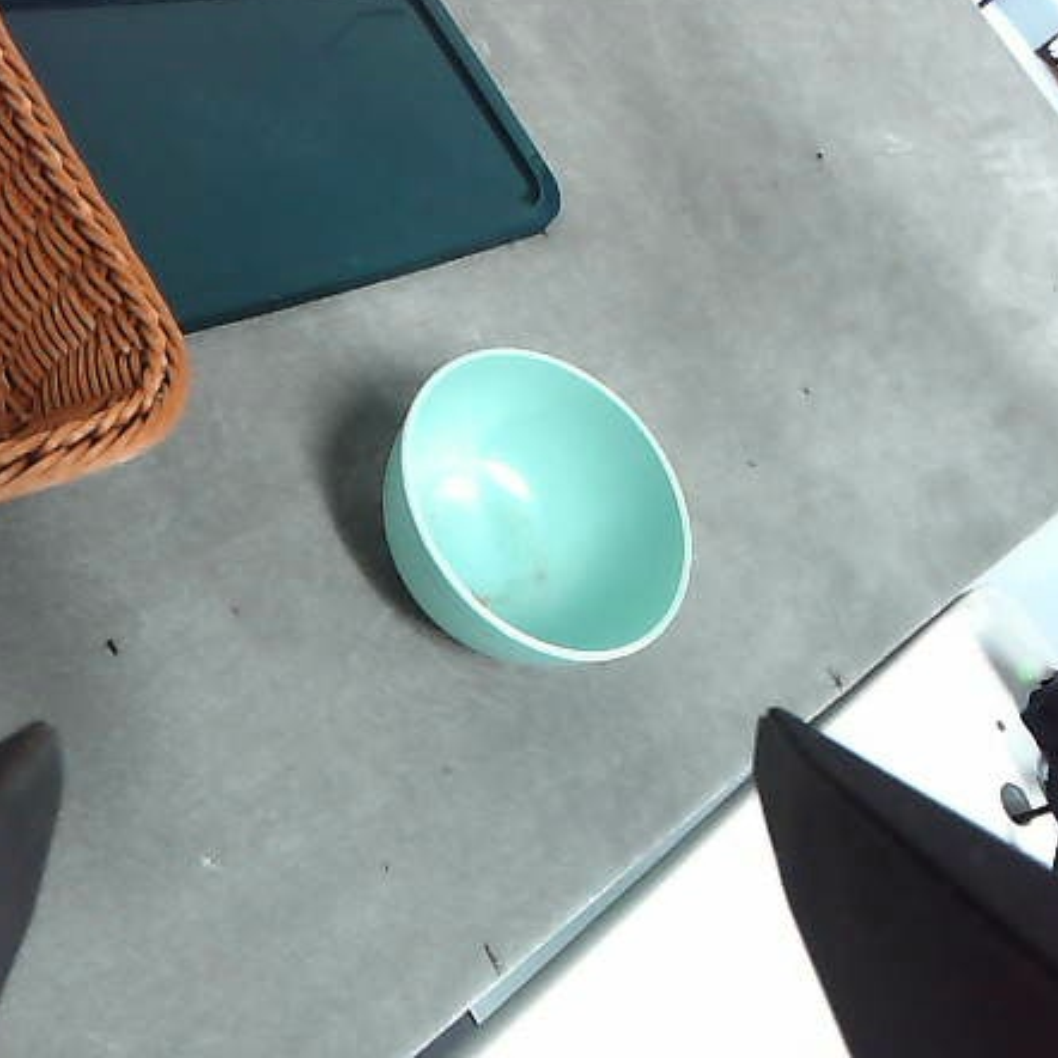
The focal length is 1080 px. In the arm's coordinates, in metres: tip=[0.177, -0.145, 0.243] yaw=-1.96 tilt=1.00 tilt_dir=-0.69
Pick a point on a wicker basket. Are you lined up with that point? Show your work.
Wicker basket: at (37, 341)
Going straight down, the gripper lands at: (77, 1009)
Gap right in the picture ≈ -0.050 m
Gap up in the picture ≈ 0.187 m
Picture right, in the arm's axes = (cos(yaw), sin(yaw)) = (cos(-1.96), sin(-1.96)) = (-0.379, -0.925)
Picture up, in the arm's axes = (-sin(yaw), cos(yaw)) = (0.925, -0.379)
Move = gap right × picture right + gap up × picture up = -0.050 × (-0.379, -0.925) + 0.187 × (0.925, -0.379) = (0.192, -0.025) m
Goal = tip + move = (0.177, -0.145) + (0.192, -0.025) = (0.369, -0.170) m
Length of the move = √(0.192² + (-0.025)²) = 0.194 m
Lined up (within 0.02 m)? 0.194 ≥ 0.02, so no
